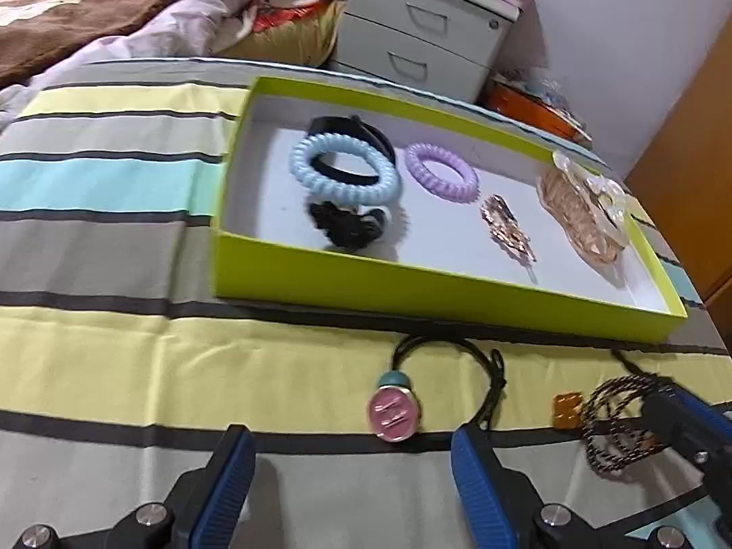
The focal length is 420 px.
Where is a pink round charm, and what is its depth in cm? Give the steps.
Position in the image: (392, 407)
Opposite edges: (386, 440), (400, 386)
Apparent span = sqrt((400 - 386)**2 + (440 - 386)**2) = 56 px
Physical span ~ 2.0 cm
Depth = focal length * physical span / apparent span = 420 * 2.0 / 56 = 15.0 cm
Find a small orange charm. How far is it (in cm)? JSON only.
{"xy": [566, 404], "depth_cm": 17.0}
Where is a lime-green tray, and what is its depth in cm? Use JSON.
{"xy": [261, 270], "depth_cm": 14.8}
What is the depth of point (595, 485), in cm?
15.8
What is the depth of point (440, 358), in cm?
17.4
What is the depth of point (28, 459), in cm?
10.4
